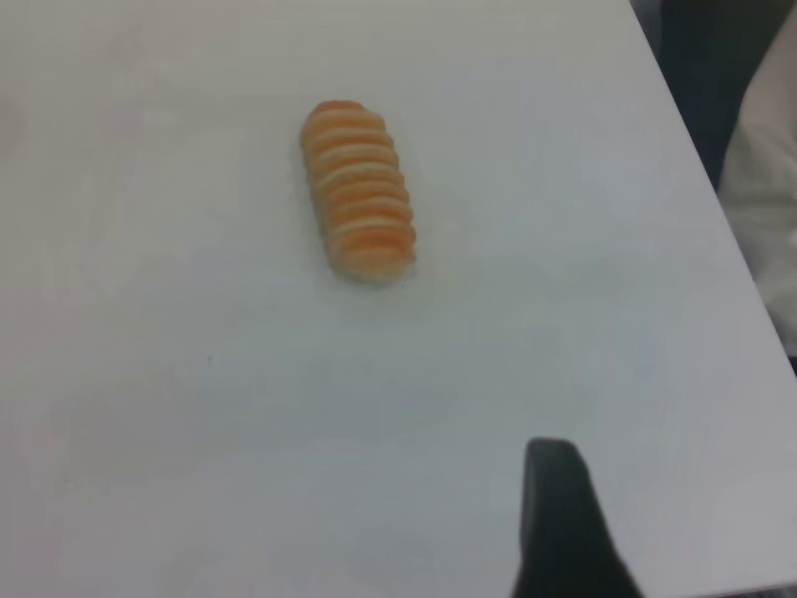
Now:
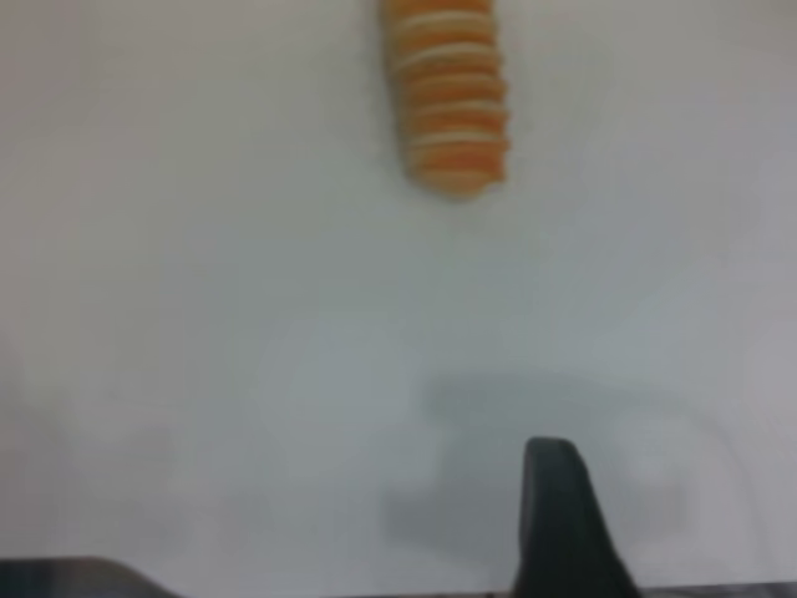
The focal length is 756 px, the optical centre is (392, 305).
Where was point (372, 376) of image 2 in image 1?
[310, 434]
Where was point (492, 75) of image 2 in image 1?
[395, 184]
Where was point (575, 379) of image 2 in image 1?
[498, 421]
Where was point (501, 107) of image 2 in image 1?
[404, 205]
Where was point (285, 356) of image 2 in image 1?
[229, 423]
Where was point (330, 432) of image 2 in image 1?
[271, 487]
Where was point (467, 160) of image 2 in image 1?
[378, 239]
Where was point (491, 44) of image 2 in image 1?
[392, 165]
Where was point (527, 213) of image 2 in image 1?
[438, 292]
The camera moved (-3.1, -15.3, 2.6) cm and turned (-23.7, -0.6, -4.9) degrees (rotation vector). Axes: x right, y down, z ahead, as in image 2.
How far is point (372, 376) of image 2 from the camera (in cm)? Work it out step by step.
Same point in image 1: (310, 434)
Lens distortion: small
With the camera's turn undone = (310, 434) rotated by (23.7, 0.6, 4.9) degrees = (320, 109)
Shift in y = 109 − 376 = -267 px
Pixels from centre = 109 − 305 = -196 px
Depth = (focal length × move down − pixels from centre × move ahead) / shift = (756 × (-15.3) − (-196) × 2.6) / (-267) = (-11566.8 − (-509.6)) / (-267) = -11057.2 / (-267) = 41.4 cm
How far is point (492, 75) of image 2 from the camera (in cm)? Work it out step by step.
Same point in image 1: (395, 184)
Lens distortion: small
With the camera's turn undone = (395, 184) rotated by (23.7, 0.6, 4.9) degrees = (432, -180)
Shift in y = -180 − 75 = -255 px
Pixels from centre = -180 − 305 = -485 px
Depth = (focal length × move down − pixels from centre × move ahead) / shift = (756 × (-15.3) − (-485) × 2.6) / (-255) = (-11566.8 − (-1261)) / (-255) = -10305.8 / (-255) = 40.4 cm
